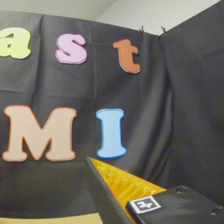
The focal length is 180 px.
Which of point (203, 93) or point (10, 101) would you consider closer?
point (10, 101)

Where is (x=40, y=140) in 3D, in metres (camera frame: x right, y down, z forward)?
(-0.316, 0.158, 0.766)

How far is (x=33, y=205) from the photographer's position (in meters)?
0.70

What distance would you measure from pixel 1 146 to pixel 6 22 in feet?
2.73

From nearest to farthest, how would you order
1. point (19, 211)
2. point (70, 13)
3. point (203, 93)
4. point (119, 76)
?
point (19, 211)
point (203, 93)
point (119, 76)
point (70, 13)

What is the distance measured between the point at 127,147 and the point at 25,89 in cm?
61.3

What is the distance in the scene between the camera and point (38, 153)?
0.75 meters

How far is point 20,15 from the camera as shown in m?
0.85

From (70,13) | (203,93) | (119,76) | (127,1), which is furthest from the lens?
(70,13)

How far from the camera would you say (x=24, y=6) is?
1.77 m

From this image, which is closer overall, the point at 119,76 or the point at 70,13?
the point at 119,76

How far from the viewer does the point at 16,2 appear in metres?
1.66

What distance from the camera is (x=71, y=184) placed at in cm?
79.8

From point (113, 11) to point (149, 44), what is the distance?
4.407 ft

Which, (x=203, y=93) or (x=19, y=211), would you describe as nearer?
(x=19, y=211)

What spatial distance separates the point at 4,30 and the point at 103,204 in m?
1.08

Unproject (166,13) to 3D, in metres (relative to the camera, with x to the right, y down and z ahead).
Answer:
(0.540, -0.884, 1.251)

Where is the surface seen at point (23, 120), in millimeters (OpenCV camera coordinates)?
(-397, 56, 747)

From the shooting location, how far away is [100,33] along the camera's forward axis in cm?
101.4

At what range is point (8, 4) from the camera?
1.64 m

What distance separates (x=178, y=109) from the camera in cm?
98.6

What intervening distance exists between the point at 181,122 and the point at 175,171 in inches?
12.14

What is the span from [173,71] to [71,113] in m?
0.67
